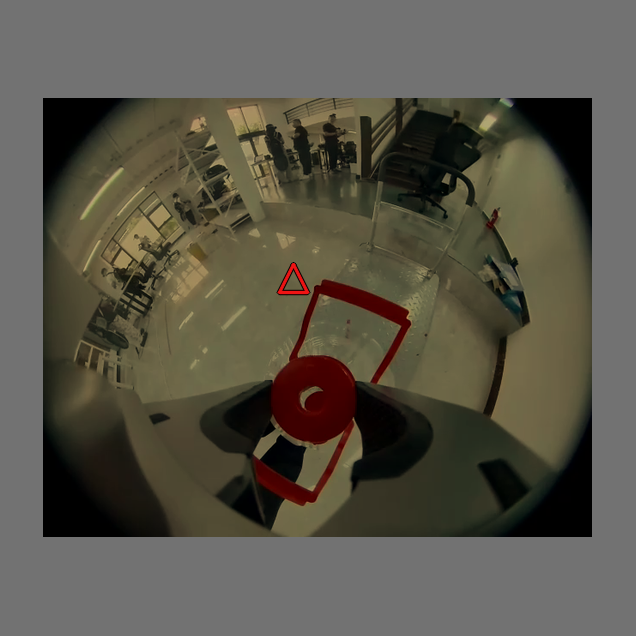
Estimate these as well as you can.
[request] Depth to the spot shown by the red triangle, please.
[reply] 109 cm
